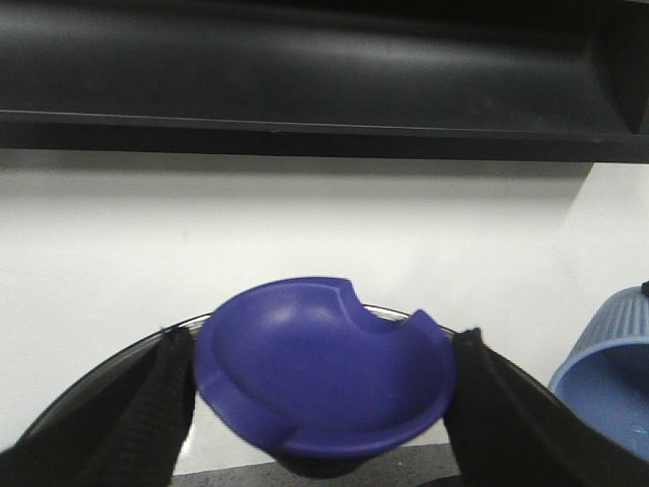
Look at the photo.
From where this photo was taken, how far away is the blue lid at (325,380), in cm? Roughly 12.0 cm from the viewpoint.
Range to the surface at (237,410), in cm? It's roughly 9.8 cm from the lens.
Guess how far the surface at (556,344) is from the lens. Measure in cm. 50.8 cm.
